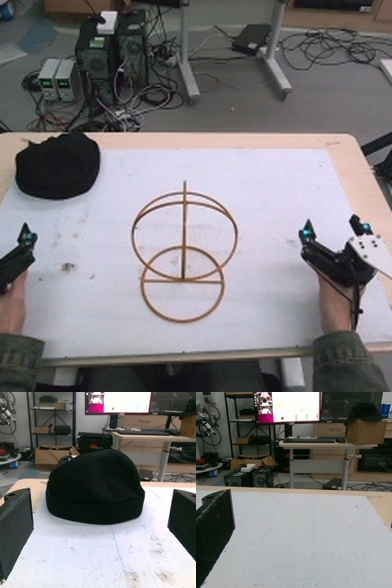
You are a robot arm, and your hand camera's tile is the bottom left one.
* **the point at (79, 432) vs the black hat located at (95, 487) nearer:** The black hat located at (95, 487).
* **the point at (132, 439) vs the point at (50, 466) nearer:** The point at (132, 439).
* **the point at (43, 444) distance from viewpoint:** 305 centimeters.
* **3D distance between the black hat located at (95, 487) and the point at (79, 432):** 276 centimeters.
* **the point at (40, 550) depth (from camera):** 23 centimeters.
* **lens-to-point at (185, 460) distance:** 278 centimeters.
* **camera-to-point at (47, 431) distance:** 276 centimeters.
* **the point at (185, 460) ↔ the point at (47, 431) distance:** 218 centimeters.
